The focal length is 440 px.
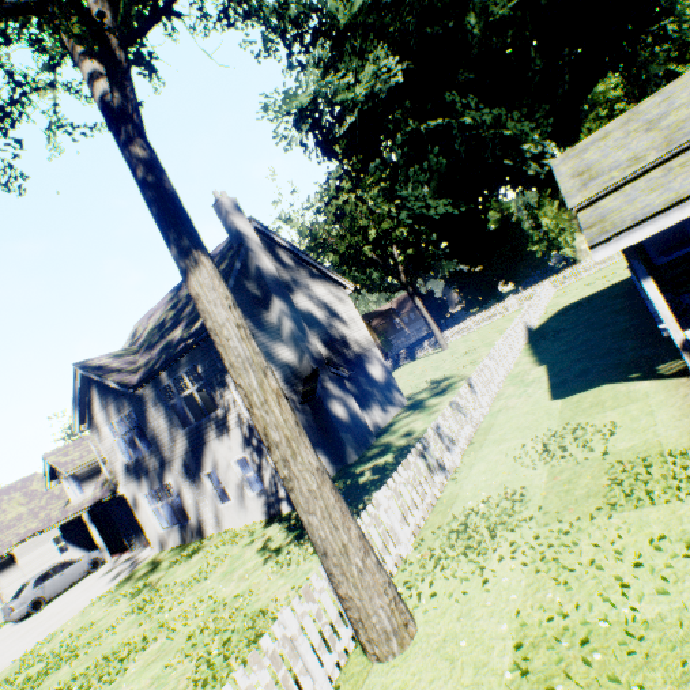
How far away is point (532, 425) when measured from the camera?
1127 centimetres

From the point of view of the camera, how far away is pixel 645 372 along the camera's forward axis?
1073 centimetres

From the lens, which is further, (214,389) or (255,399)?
(214,389)

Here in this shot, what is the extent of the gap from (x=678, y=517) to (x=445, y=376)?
19821mm

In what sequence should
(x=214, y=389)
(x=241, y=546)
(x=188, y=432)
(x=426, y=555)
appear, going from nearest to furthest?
1. (x=426, y=555)
2. (x=241, y=546)
3. (x=214, y=389)
4. (x=188, y=432)

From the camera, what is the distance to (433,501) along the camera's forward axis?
31.7 ft

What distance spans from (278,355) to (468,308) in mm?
44457

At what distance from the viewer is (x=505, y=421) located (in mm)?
12665

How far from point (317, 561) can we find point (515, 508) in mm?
4856

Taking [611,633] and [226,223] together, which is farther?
[226,223]

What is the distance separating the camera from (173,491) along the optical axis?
19.2m

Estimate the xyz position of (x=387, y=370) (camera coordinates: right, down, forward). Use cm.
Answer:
(224, 141, 2351)

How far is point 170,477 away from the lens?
18545 millimetres

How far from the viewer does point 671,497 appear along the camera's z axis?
609cm

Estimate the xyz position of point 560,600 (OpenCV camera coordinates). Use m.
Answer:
(2.65, 3.16, 5.39)

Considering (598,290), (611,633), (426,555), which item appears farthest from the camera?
(598,290)

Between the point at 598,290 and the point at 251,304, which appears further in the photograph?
the point at 598,290

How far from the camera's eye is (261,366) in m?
6.36

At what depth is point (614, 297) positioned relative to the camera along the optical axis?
21586mm

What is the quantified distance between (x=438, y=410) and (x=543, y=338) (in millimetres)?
7014

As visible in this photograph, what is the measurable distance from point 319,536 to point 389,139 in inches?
1409

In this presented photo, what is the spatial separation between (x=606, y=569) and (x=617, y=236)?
634 cm

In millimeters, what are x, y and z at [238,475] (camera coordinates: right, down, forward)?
(-3997, 4899, 16289)
